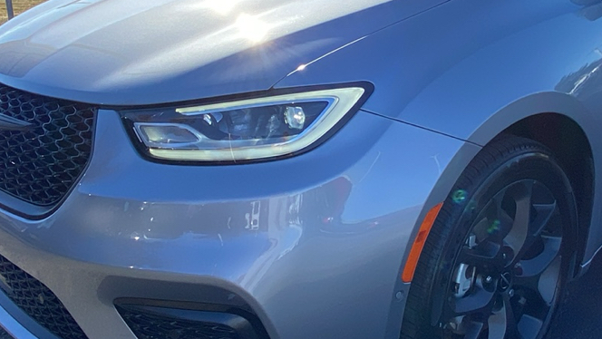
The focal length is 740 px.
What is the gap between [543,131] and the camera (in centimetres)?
214

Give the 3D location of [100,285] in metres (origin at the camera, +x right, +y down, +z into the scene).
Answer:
(-0.45, 0.26, 1.74)

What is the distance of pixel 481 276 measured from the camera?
6.87ft

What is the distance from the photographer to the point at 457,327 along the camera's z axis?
2.08m

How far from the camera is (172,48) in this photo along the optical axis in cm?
186

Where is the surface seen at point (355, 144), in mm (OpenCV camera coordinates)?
(126, -58, 1643)

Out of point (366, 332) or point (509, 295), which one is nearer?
point (366, 332)

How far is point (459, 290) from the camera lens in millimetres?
2025

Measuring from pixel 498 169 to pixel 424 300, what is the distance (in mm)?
392

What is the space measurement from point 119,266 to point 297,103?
1.75 ft

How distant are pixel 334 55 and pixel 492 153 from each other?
0.53 meters

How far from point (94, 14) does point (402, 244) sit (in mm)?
1231

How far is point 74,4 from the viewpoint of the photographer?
2.53 metres

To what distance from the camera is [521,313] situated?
2.30 metres

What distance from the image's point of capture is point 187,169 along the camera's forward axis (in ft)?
5.43

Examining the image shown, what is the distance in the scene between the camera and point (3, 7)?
43.7 feet

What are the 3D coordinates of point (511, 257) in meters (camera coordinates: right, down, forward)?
(0.63, 0.26, 2.17)

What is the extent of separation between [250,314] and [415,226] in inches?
16.8

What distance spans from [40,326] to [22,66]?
0.70m

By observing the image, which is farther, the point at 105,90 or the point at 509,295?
the point at 509,295
